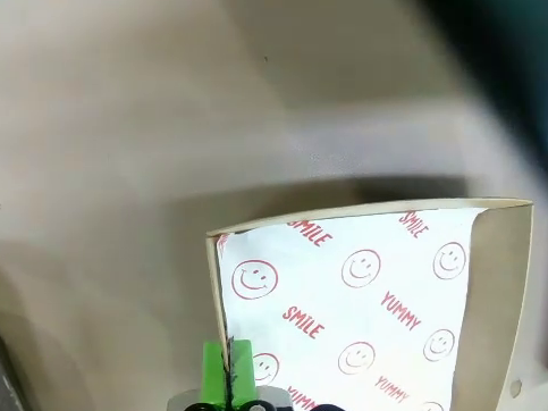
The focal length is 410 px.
- please estimate depth for the spot at pixel (87, 313)
A rough figure will do. Tell me briefly.
- It's 0.15 meters away.
- What is the distance between the camera and the spot at pixel (317, 307)? A rough figure will do. Tell me briefly.
- About 0.16 meters.
- Could you tell me how far apart the spot at pixel (343, 105) and the spot at pixel (87, 313) really are? A rough figure will do. Tell me briefly.
- Around 0.14 meters, point to point.
- What's the spatial distance between the spot at pixel (317, 307) and the spot at pixel (419, 370)? A rough figure will do. Tell me briefly.
- Roughly 0.07 meters in a straight line.
- Guess how far the spot at pixel (182, 23) is from the lens. A rough figure will do. Tell me briefly.
- Close to 0.14 meters.
- Determine whether the spot at pixel (415, 259) is located at a distance greater than 0.2 meters from the camera.
- No
- distance camera the spot at pixel (343, 105)
A rough figure will do. Tell me briefly.
- About 0.16 meters.
